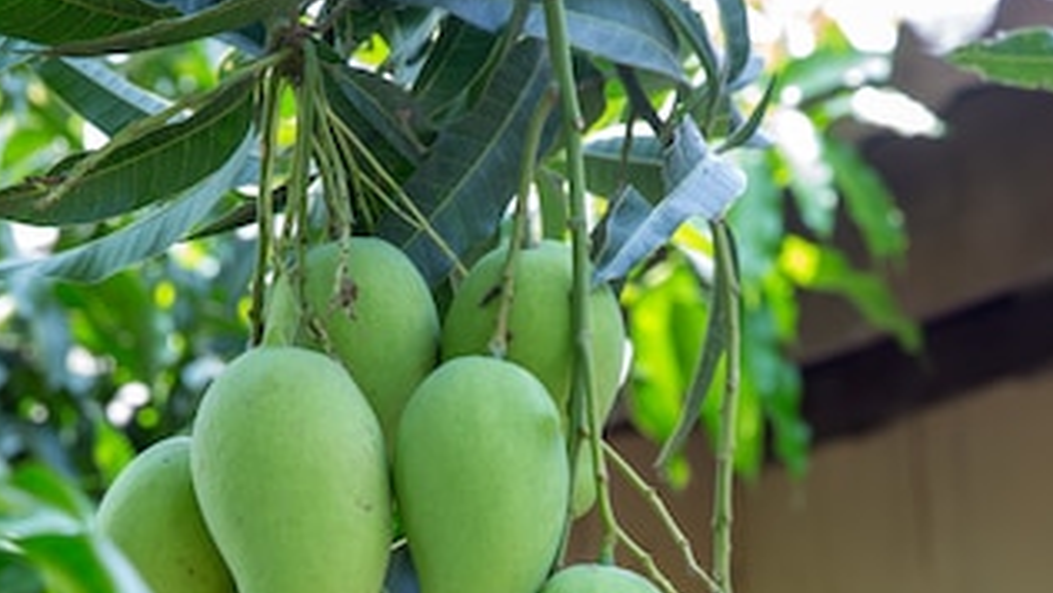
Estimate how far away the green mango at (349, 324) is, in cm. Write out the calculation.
Endpoints: (294, 263), (427, 375)
Physical size ~ 4.8 cm
Size in pixels = sqrt((427 - 294)**2 + (375 - 263)**2) = 174 px
Focal length ~ 2810 px
Distance from the camera = focal length * physical size / size in pixels = 2810 * 4.8 / 174 = 77.5 cm
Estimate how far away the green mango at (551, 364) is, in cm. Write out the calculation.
Endpoints: (446, 310), (596, 495)
Physical size ~ 6.7 cm
Size in pixels = sqrt((596 - 446)**2 + (495 - 310)**2) = 238 px
Distance from the camera = focal length * physical size / size in pixels = 2810 * 6.7 / 238 = 79.1 cm
